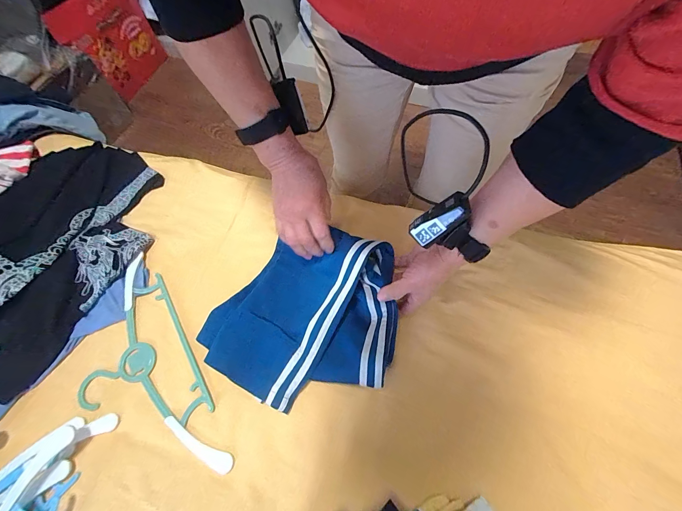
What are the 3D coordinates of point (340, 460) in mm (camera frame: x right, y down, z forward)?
(-1, 256, 390)

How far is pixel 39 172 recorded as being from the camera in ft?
1.920

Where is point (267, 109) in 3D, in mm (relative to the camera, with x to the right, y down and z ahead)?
(-89, -176, 370)

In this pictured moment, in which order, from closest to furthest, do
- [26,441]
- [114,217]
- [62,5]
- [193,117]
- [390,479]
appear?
[390,479], [26,441], [114,217], [62,5], [193,117]

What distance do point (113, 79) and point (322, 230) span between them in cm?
150.4

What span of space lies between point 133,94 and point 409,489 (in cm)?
180.7

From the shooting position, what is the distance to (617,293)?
482 millimetres

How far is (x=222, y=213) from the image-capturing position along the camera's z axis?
576 mm

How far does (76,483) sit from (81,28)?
1.576m

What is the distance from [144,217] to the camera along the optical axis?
0.584 meters

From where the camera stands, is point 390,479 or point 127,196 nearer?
point 390,479

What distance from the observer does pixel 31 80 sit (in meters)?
1.027

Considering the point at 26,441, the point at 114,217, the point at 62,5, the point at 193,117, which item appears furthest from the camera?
the point at 193,117

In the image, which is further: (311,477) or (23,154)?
(23,154)

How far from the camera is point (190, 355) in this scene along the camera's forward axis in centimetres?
44.9

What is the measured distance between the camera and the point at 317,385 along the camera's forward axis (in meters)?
0.433

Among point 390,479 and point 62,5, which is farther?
point 62,5

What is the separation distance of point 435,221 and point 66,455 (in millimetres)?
554

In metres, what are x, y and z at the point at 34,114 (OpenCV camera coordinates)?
(-0.681, -0.315, 0.676)

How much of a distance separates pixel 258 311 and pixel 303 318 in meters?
0.071

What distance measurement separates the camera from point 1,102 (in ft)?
2.165

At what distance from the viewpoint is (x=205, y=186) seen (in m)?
0.612

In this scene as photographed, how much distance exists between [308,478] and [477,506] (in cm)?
19.3
